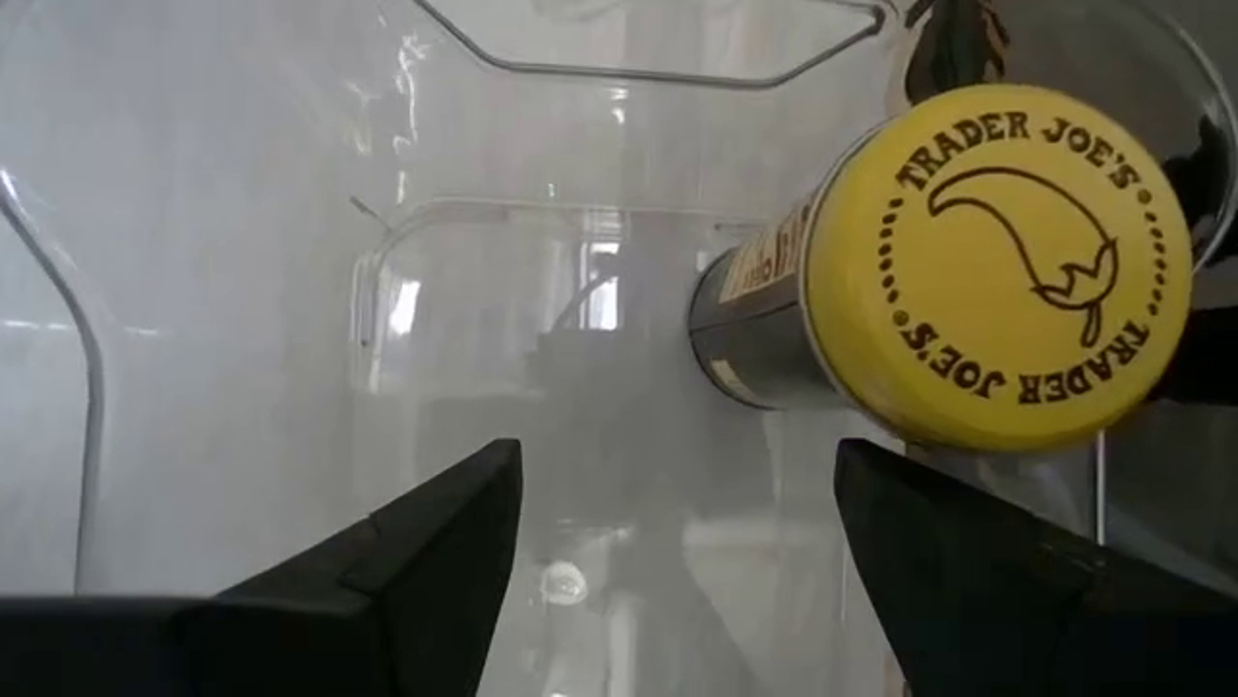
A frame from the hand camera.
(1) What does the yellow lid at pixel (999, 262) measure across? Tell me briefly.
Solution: About 4.6 cm across.
